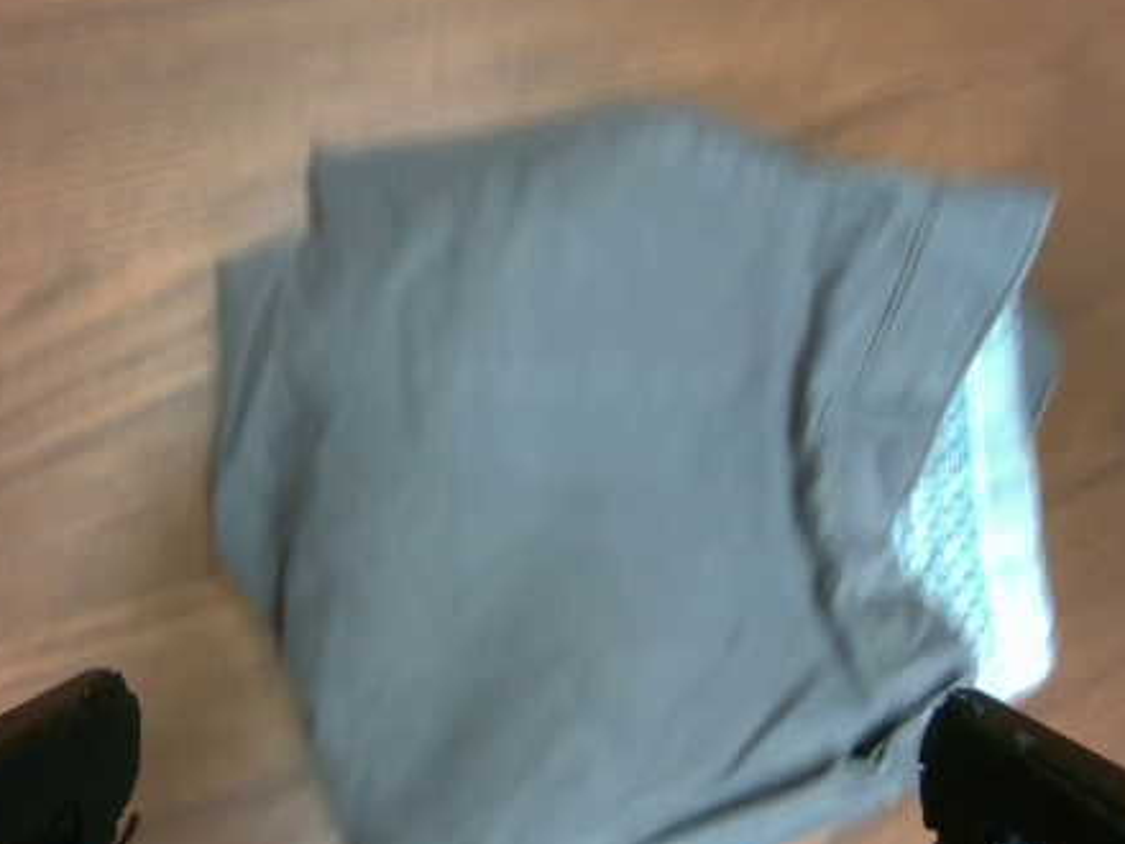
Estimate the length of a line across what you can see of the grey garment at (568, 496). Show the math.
True size: about 23.5 cm
Endpoints: (218, 496), (901, 496)
Size in pixels = 901 - 218 = 683 px
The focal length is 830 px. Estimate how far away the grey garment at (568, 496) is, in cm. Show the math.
Distance = focal length * true size / size in pixels = 830 * 23.5 / 683 = 28.6 cm
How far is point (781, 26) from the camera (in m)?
0.358
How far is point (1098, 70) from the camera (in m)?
0.395
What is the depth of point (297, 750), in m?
0.301
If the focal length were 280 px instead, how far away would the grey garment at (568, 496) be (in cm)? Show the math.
Distance = focal length * true size / size in pixels = 280 * 23.5 / 683 = 9.6 cm
